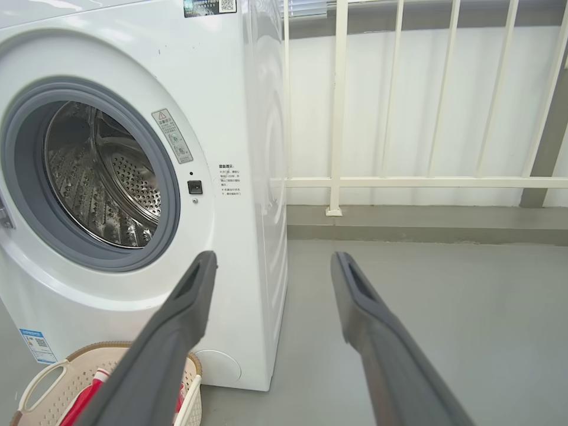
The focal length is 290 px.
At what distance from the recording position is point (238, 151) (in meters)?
0.402

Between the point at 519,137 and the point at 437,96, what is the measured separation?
38.3cm

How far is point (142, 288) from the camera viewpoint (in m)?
0.542

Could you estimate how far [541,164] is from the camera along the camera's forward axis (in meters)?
1.246

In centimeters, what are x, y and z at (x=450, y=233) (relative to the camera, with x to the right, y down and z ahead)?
(69.2, 8.5, 126.3)

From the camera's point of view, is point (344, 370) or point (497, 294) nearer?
point (344, 370)

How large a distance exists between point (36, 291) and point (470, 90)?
1525 mm

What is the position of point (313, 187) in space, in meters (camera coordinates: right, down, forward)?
(0.131, -0.115, 1.352)

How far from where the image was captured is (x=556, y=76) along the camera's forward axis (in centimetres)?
108.5

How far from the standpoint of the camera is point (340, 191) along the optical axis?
1.408 metres

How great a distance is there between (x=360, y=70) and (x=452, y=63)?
34.4 centimetres

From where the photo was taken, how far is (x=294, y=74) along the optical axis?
118.2cm

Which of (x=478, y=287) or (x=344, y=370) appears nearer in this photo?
(x=344, y=370)

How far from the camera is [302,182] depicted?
125.3 centimetres

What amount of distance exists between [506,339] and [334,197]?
2.415 ft

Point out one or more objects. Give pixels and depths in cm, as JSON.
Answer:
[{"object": "white washing machine", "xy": [240, 119], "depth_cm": 38.4}, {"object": "basket", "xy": [40, 384], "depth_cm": 51.2}, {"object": "white railing", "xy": [448, 182], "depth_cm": 123.6}]

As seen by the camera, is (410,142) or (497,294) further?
(410,142)

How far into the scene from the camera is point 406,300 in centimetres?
90.9
